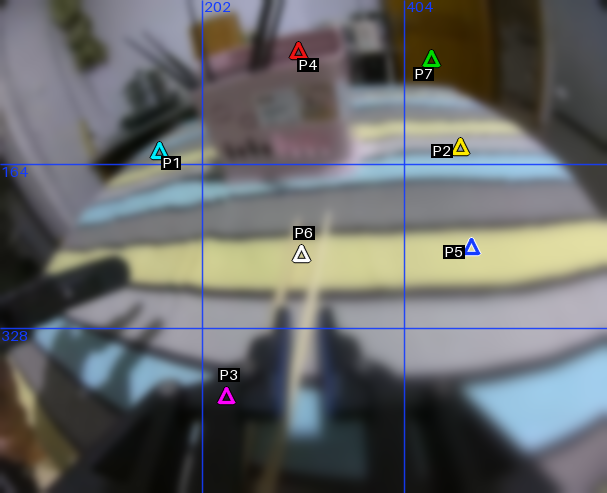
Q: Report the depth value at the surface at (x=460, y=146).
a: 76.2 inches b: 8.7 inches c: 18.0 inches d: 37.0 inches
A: b
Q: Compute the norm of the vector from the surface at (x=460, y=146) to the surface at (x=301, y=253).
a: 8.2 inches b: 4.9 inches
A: a
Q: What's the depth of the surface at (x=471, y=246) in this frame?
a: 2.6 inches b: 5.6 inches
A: b
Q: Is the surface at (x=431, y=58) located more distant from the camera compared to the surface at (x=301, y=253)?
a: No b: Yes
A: b
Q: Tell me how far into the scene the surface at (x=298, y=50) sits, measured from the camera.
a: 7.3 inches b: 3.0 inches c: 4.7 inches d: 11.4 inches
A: a
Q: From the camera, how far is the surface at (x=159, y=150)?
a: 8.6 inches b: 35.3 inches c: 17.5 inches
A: c
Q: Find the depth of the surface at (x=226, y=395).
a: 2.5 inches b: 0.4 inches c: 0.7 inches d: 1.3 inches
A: a
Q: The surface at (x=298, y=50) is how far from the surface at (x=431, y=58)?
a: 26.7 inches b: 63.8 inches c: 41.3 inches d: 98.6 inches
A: b
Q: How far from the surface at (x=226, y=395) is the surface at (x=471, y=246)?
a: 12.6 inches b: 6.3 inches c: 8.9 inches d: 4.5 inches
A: b
